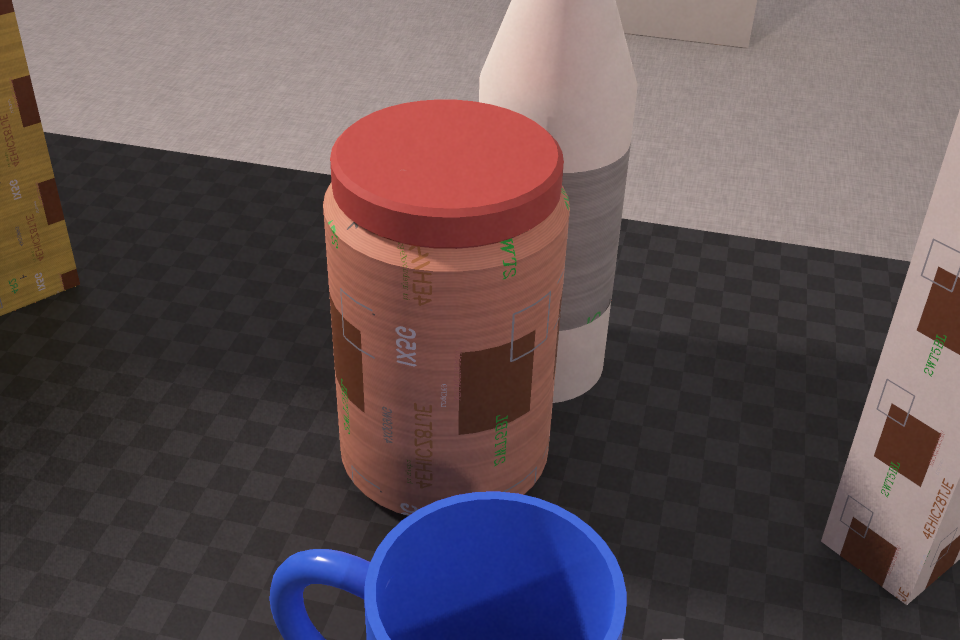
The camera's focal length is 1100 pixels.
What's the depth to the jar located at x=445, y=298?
13.9 in
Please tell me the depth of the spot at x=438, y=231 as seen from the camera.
13.5 in
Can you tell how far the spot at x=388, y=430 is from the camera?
15.6 in
